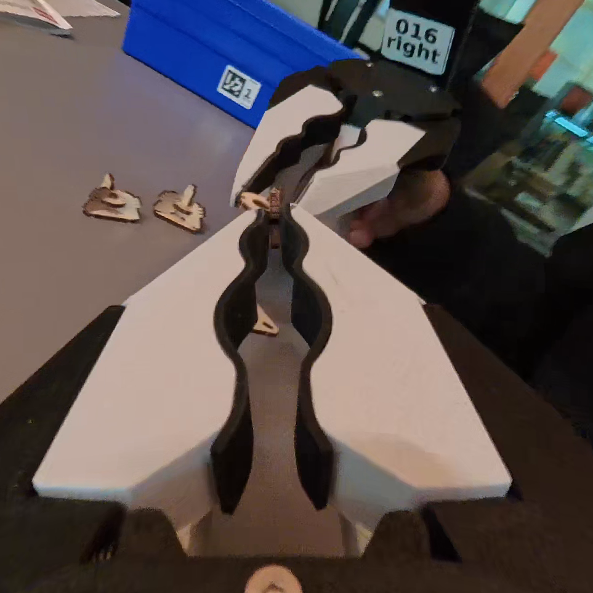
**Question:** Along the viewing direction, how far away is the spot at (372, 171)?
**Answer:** It's about 20.6 centimetres away.

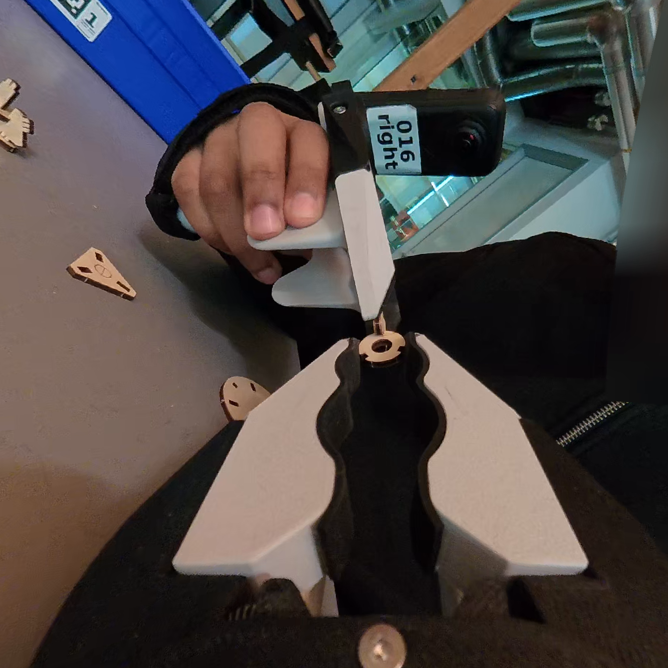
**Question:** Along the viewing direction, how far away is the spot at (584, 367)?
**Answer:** It's about 25.9 centimetres away.

